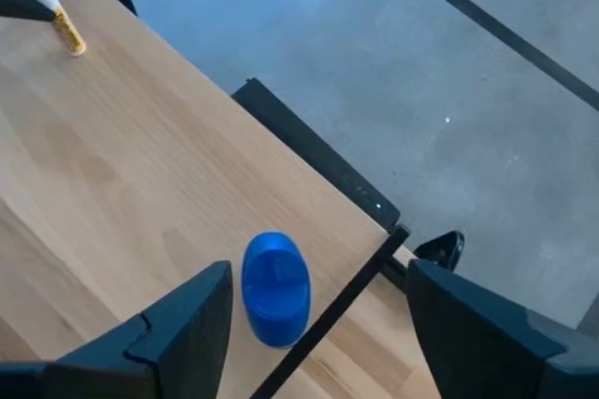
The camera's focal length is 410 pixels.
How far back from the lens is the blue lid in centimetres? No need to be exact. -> Estimated at 24 centimetres.
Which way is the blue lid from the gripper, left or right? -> The answer is left.
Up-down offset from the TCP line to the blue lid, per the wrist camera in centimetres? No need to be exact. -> Approximately 7 centimetres down.
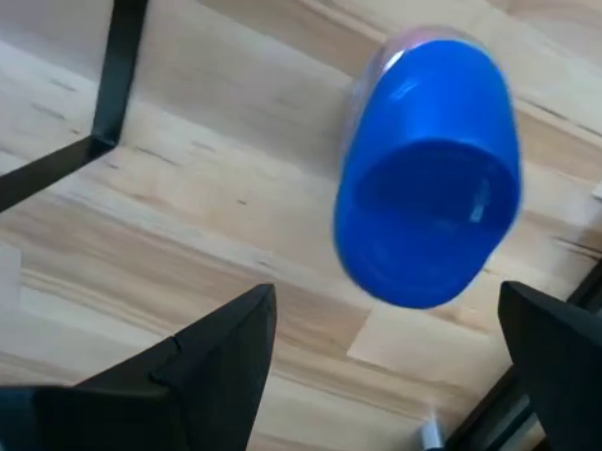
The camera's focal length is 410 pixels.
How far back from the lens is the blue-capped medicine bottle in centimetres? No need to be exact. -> Estimated at 11 centimetres.
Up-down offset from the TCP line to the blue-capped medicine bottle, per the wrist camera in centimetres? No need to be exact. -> Approximately 3 centimetres up.
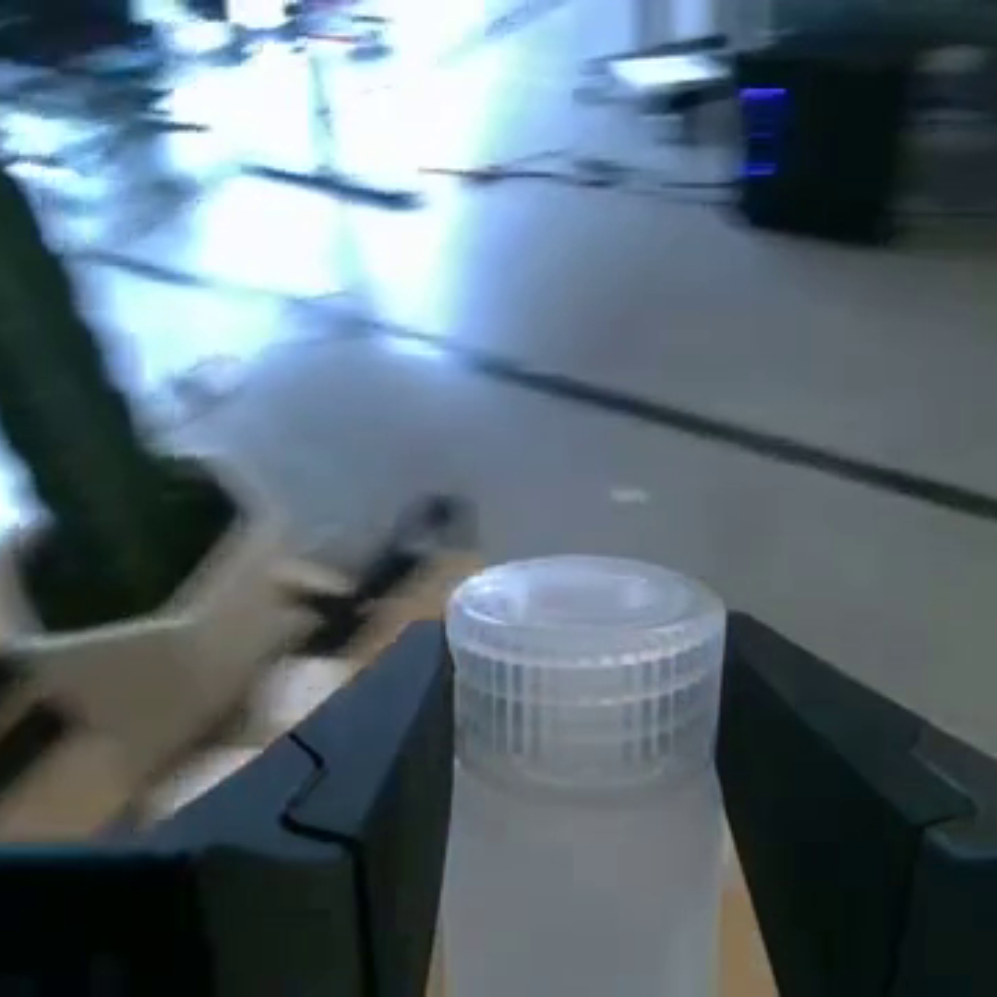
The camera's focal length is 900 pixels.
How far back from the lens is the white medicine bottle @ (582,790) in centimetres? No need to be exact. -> Estimated at 9 centimetres.
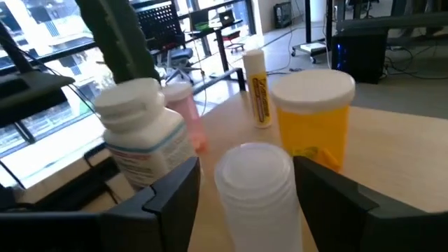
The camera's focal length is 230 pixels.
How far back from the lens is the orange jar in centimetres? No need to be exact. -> Estimated at 12 centimetres.
